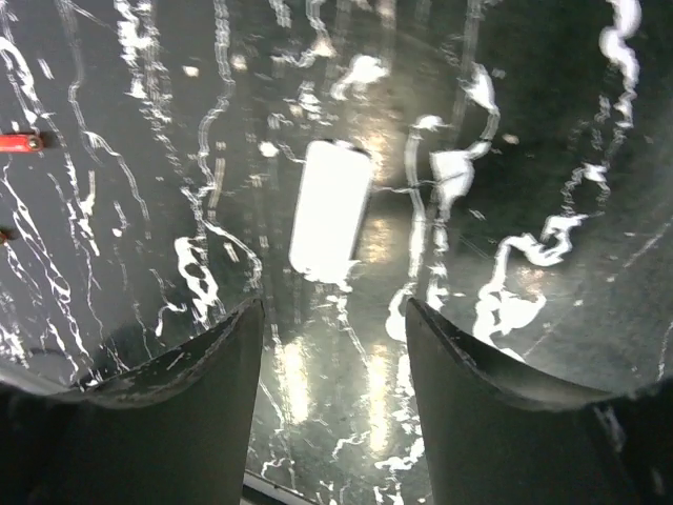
distance between the point at (x=62, y=472) and the point at (x=372, y=427) (centimetres) = 20.8
depth of the point at (x=177, y=364) (centimetres) = 8.8
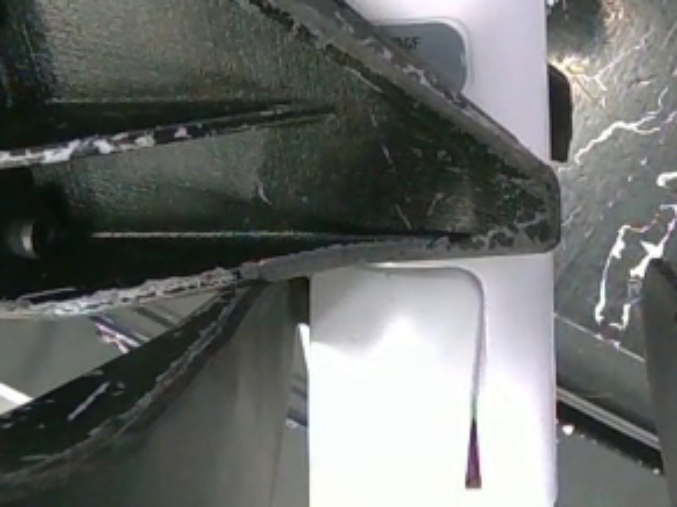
distance between the point at (x=329, y=380) and the point at (x=331, y=410) (centimetres) = 0.6
depth of the point at (x=438, y=277) (centimetres) = 14.0
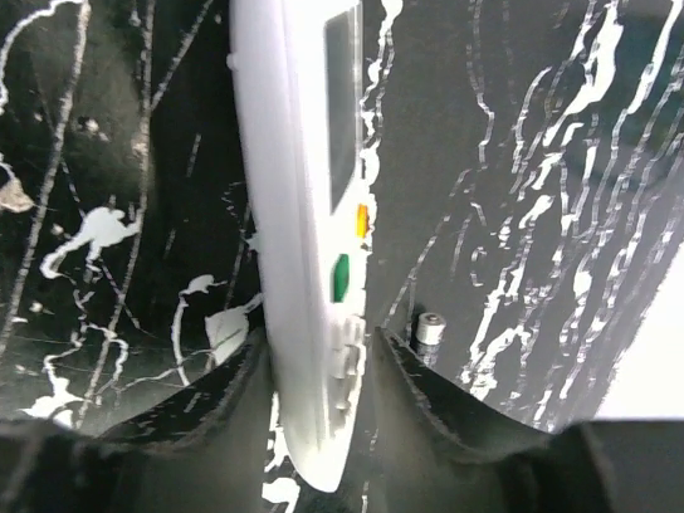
distance between the point at (x=576, y=465) and the point at (x=296, y=73) (centimetres) = 8.3
depth of the point at (x=59, y=291) (centimetres) = 10.5
